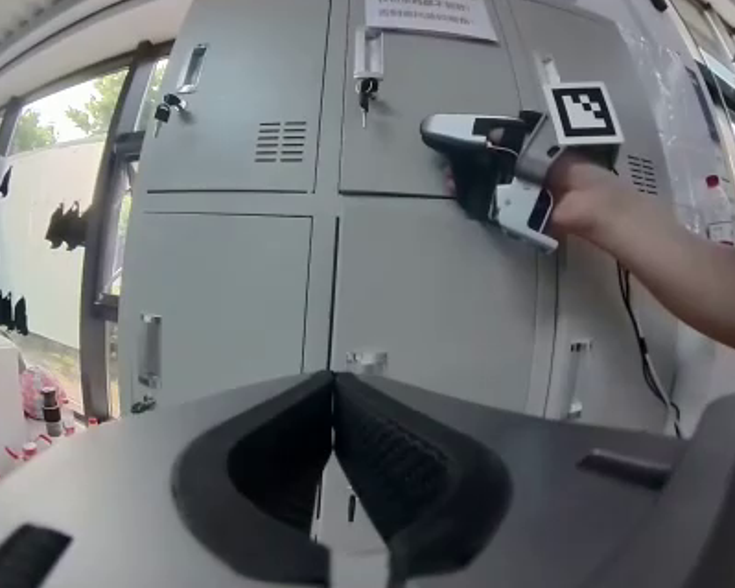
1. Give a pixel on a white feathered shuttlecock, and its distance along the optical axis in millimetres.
No white feathered shuttlecock in view, so I can't say.
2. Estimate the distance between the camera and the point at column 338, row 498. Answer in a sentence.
The estimated depth of the point at column 338, row 498 from the camera is 347 millimeters.
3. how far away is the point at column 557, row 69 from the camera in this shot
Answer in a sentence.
By my estimate, the point at column 557, row 69 is 326 millimeters from the camera.
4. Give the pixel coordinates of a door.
column 444, row 102
